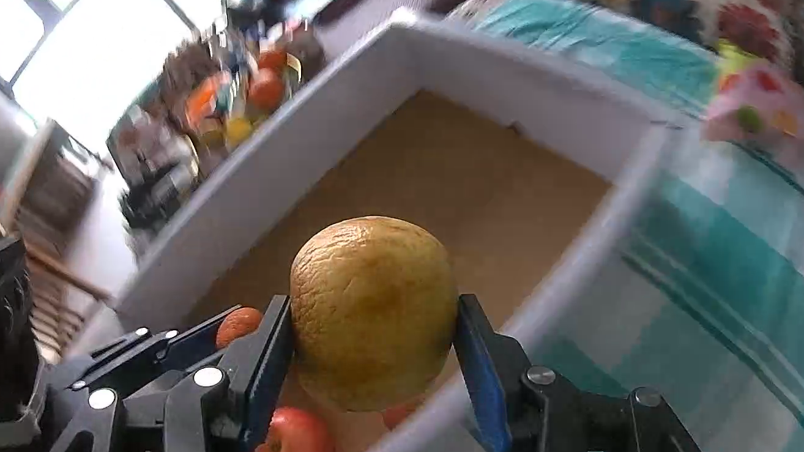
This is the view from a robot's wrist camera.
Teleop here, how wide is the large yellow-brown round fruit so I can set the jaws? roughly 0.046 m
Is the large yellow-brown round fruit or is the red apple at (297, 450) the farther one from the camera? the red apple
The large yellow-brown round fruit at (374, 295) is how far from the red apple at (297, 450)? roughly 0.214 m
